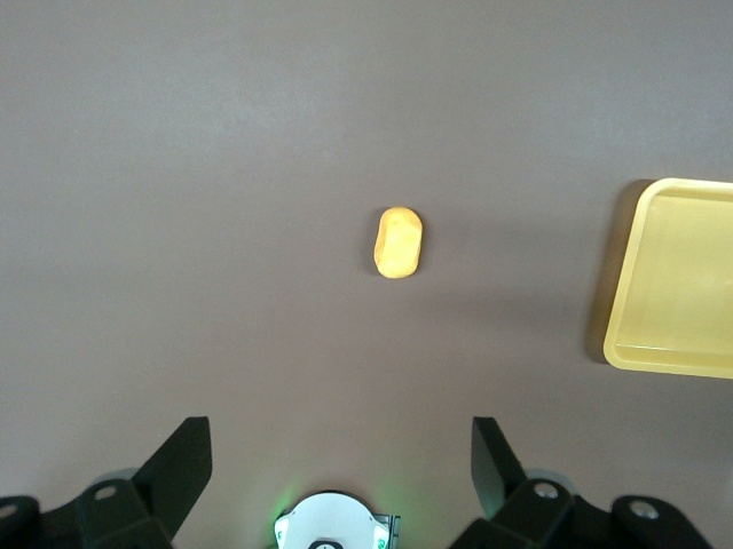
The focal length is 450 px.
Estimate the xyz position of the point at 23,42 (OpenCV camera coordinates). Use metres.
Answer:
(-0.436, -0.298, 0.556)

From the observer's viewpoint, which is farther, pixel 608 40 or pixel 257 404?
pixel 257 404

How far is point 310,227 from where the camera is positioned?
60.2cm

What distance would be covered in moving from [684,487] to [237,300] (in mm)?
728

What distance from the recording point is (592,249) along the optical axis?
23.25 inches

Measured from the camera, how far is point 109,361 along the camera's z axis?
0.67 meters

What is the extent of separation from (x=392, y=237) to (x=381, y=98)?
0.18 meters

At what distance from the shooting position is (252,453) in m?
0.69

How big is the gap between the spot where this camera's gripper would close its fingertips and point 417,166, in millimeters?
468

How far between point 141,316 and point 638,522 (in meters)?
0.68

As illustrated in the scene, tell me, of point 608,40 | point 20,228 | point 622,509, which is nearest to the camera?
point 622,509

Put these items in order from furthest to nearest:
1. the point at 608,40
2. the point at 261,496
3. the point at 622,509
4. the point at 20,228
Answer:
1. the point at 261,496
2. the point at 20,228
3. the point at 608,40
4. the point at 622,509

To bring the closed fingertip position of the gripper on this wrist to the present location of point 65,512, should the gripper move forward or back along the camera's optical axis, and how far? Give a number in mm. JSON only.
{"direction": "back", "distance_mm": 60}

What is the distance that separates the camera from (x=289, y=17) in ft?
1.76

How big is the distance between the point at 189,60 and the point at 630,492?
0.88 metres

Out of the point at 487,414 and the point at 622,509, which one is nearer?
the point at 622,509

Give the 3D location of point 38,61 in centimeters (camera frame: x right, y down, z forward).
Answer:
(-42.2, -27.8, 56.1)

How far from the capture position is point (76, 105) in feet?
1.89

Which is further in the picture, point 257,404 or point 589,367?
point 257,404

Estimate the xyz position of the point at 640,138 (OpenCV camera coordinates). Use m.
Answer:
(0.341, -0.177, 0.554)

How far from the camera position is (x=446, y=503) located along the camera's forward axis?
700 millimetres

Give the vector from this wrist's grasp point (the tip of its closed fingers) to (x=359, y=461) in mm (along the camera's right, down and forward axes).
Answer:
(-7, 221, 524)

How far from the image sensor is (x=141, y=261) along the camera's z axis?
0.62m

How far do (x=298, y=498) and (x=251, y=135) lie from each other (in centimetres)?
55.8

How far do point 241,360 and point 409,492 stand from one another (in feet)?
1.10

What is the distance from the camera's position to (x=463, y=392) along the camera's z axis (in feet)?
2.14

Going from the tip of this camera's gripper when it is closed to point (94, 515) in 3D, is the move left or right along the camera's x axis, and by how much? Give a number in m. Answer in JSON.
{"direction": "left", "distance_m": 0.050}
